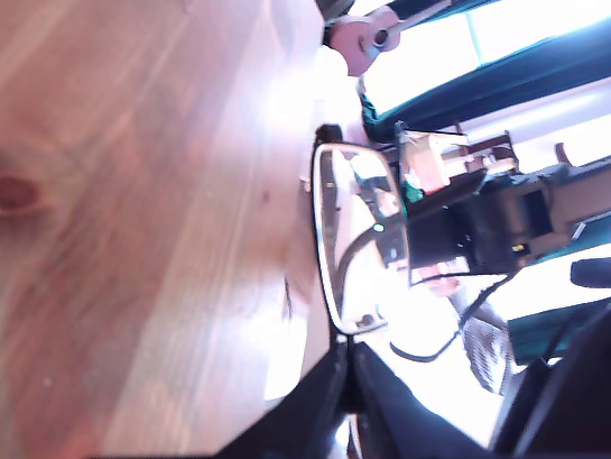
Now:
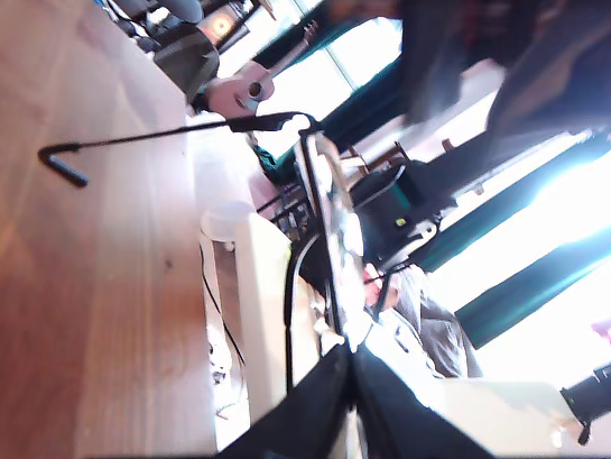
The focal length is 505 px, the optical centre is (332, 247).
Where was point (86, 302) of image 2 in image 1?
[181, 215]
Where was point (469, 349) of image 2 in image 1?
[510, 363]
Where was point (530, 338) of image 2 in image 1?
hidden
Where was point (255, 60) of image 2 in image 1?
[390, 6]
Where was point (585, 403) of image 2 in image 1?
out of view
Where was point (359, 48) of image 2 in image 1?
[501, 23]
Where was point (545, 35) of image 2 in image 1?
out of view
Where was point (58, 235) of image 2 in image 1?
[172, 136]
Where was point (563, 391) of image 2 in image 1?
hidden
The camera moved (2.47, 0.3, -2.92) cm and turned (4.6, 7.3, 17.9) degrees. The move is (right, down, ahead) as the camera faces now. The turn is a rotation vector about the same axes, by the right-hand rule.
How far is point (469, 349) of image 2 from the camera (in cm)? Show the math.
In image 1: (510, 363)
Lens distortion: small
Without the rotation = (510, 363) rotated by (-4.6, -7.3, -17.9) degrees = (476, 351)
Parallax in x = 476 - 469 = 7 px, too small to triangulate
Depth ≈ 343.0 cm
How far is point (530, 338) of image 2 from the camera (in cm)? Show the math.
In image 1: hidden, so can't triangulate
Depth ≈ 335.5 cm
